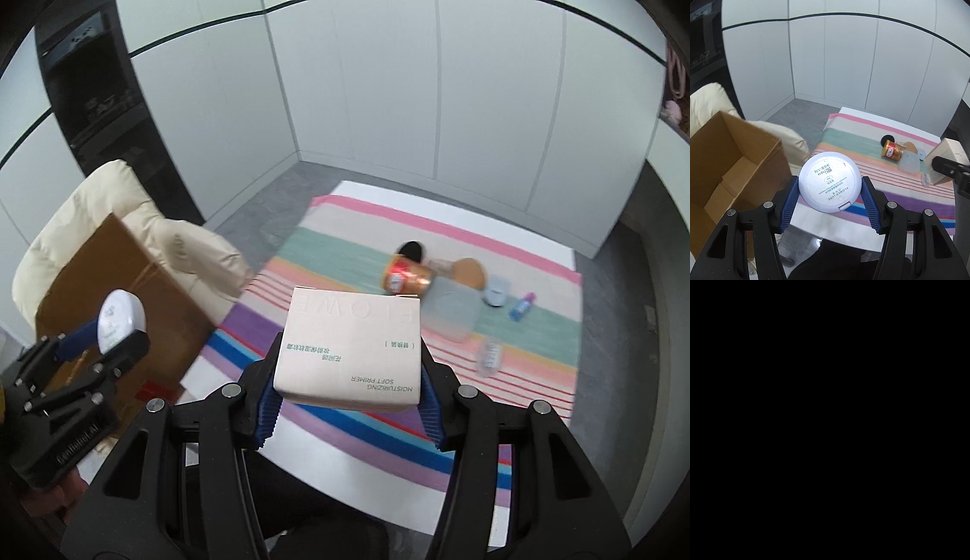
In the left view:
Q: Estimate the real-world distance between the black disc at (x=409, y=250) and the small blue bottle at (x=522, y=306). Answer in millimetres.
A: 200 millimetres
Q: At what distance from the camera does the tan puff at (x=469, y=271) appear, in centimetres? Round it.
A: 38 centimetres
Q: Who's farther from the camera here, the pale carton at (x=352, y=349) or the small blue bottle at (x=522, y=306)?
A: The small blue bottle
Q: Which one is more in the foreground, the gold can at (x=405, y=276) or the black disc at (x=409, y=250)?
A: The gold can
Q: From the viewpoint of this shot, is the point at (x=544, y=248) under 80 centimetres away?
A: Yep
